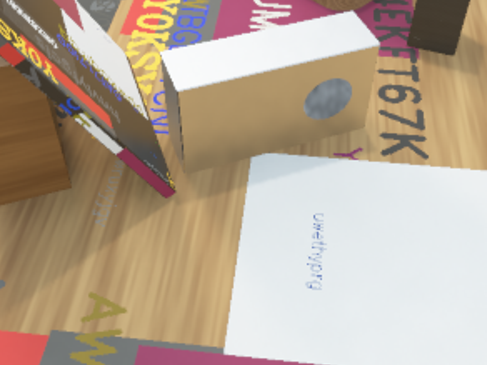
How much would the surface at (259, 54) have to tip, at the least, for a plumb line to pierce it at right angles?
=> 0 degrees
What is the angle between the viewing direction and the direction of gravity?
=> 41 degrees
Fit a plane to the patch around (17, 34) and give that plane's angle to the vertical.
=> 28 degrees
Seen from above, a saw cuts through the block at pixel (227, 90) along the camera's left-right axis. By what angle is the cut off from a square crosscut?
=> 70 degrees
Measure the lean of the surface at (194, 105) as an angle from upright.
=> 0 degrees
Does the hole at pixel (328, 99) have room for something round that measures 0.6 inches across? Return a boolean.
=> true
